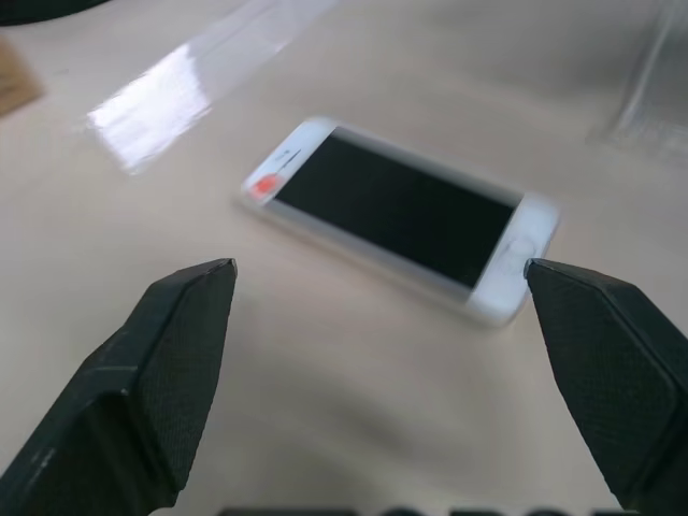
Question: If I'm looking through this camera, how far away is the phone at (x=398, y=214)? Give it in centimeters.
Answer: Looks like 15.6 centimeters.

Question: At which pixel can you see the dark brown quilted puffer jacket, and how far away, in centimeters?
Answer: This photo doesn't show any dark brown quilted puffer jacket.

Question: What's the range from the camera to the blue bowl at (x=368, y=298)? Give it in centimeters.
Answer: I can't spot any blue bowl.

